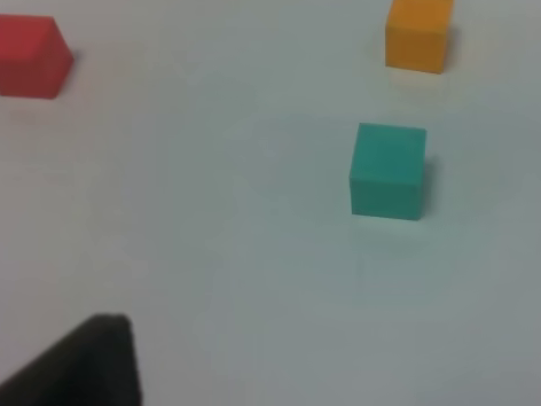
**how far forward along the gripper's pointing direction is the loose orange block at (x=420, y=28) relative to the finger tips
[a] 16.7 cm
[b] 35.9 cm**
b

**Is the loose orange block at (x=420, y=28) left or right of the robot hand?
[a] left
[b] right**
b

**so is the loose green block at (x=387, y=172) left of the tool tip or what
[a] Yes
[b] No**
b

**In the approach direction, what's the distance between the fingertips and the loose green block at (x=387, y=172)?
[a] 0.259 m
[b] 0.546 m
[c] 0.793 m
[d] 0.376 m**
a

